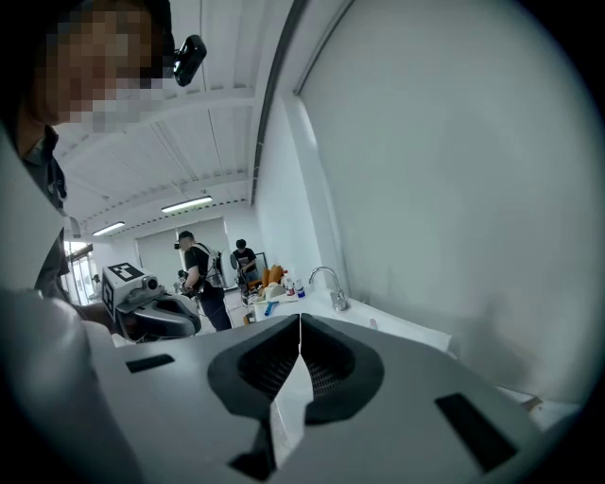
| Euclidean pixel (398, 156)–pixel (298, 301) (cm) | 101.8 |
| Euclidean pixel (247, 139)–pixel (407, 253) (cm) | 241.2 |
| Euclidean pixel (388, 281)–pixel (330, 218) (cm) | 56.2 |
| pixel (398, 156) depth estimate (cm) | 49.1 |
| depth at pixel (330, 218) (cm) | 101.3 |
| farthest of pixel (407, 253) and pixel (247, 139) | pixel (247, 139) |
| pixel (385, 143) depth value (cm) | 52.3 |
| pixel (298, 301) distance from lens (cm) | 96.5 |
